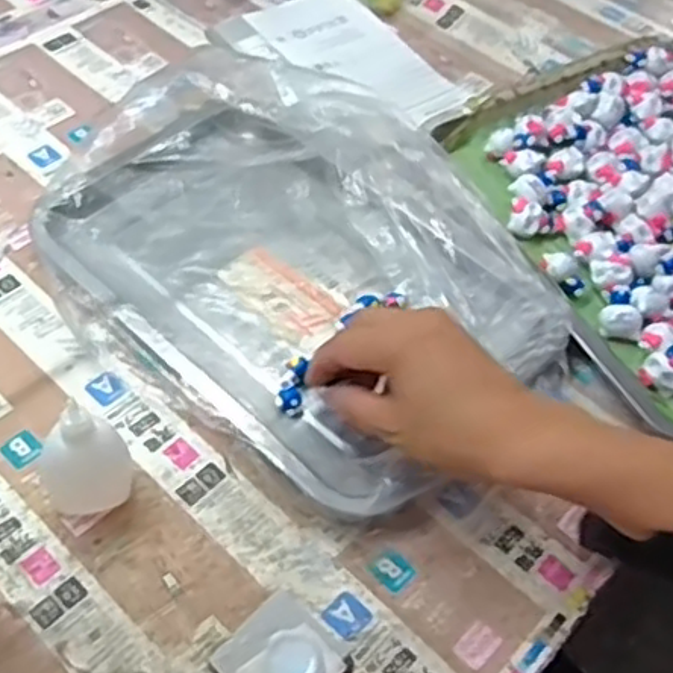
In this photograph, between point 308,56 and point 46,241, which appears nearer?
point 46,241

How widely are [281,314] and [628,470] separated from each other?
0.782 ft

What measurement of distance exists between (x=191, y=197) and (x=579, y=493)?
0.33m

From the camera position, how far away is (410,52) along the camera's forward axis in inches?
28.22

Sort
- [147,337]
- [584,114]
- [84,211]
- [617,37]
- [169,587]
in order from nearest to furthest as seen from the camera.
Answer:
[169,587], [147,337], [84,211], [584,114], [617,37]

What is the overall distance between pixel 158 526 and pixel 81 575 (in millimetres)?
46

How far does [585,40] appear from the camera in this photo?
2.363 feet

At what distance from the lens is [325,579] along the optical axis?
43.5cm

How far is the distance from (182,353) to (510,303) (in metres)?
0.21

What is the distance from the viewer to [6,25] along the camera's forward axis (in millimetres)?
687

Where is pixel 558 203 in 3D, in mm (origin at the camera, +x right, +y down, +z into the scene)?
(156, -94, 610)

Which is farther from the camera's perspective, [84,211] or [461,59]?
[461,59]

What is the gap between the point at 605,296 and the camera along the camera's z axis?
1.874 ft

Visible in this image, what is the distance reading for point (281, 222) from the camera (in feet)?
1.94

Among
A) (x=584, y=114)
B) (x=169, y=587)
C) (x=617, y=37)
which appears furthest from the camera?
(x=617, y=37)

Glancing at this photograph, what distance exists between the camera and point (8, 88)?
2.095ft

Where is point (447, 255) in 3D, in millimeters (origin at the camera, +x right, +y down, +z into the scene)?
(72, -53, 555)

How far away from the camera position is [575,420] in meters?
0.40

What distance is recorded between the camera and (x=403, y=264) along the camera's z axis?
558 millimetres

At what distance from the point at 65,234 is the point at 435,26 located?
38.8 cm

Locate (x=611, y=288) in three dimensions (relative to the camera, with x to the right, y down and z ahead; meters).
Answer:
(0.179, -0.031, 0.566)

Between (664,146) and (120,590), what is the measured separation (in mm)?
484
